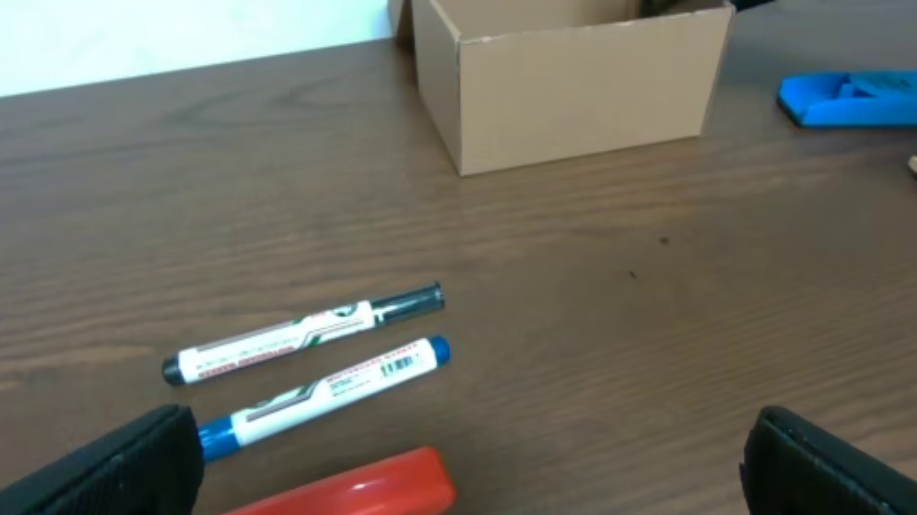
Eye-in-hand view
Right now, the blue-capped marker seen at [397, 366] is 18.6 cm from the gripper tips.
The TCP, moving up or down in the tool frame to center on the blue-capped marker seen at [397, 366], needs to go 10.6 cm down.
